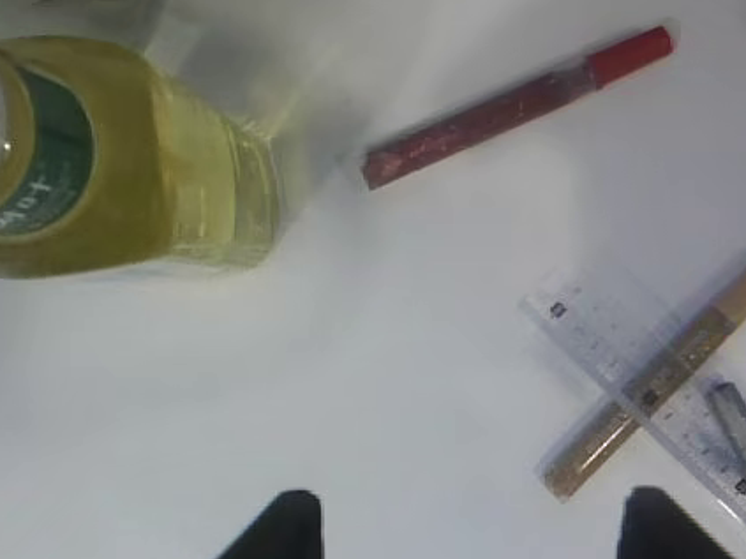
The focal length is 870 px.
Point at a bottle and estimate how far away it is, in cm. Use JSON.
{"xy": [60, 159], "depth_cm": 19.0}
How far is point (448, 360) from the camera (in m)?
0.354
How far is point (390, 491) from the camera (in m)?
0.356
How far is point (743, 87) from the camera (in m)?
0.349
